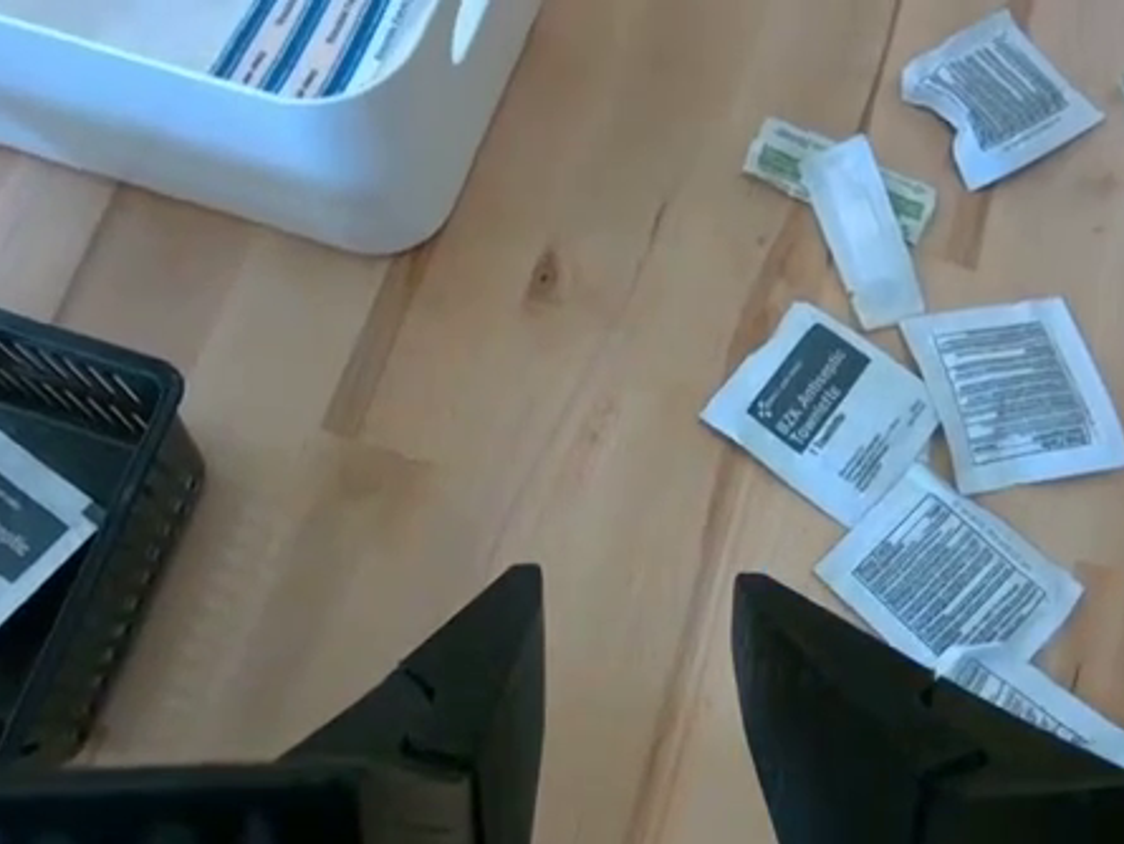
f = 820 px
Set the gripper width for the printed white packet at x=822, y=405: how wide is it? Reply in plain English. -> The span of the printed white packet at x=822, y=405 from edge to edge is 5.5 cm.
